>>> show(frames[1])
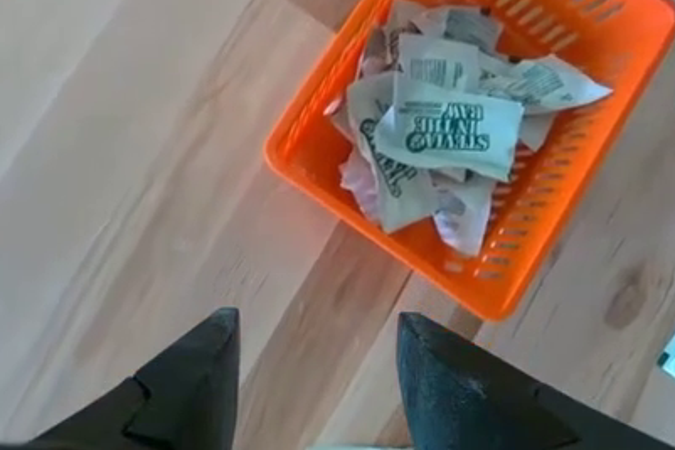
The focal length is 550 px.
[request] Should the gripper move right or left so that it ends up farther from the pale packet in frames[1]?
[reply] left
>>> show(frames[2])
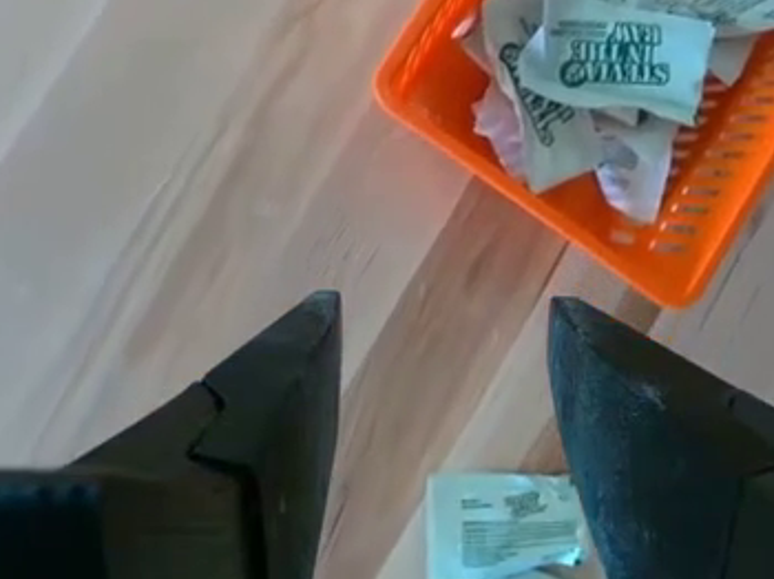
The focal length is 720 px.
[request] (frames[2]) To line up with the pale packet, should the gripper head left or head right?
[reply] right
